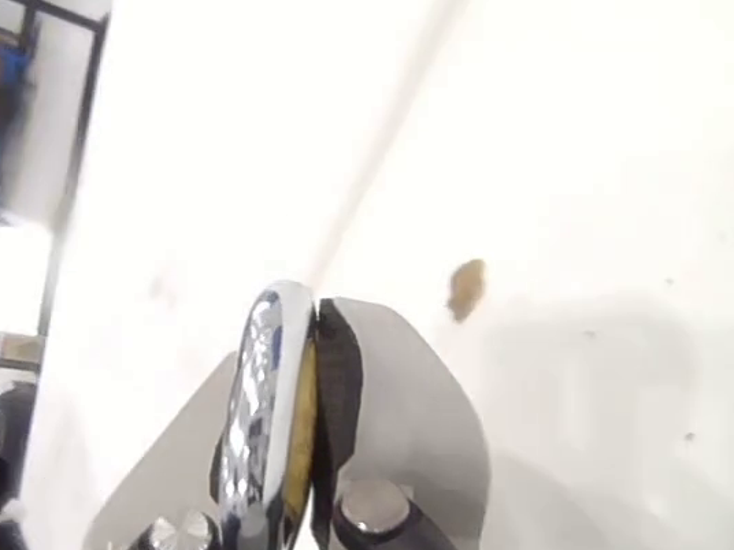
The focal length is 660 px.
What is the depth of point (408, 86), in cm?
18.0
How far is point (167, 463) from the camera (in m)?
0.10
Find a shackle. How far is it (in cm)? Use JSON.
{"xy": [258, 437], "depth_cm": 9.2}
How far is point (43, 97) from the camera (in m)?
3.33
